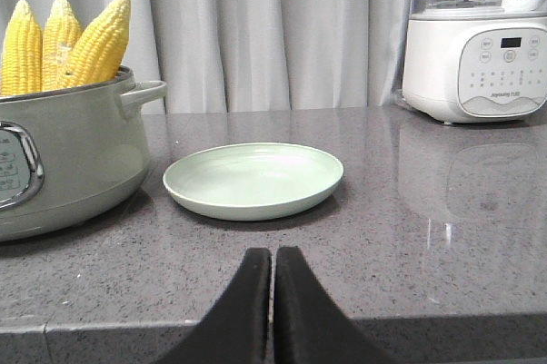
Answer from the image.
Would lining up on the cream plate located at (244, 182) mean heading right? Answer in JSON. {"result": false}
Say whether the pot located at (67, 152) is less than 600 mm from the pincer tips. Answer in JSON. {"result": true}
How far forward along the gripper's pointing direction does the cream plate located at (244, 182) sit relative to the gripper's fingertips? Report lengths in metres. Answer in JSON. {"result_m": 0.376}
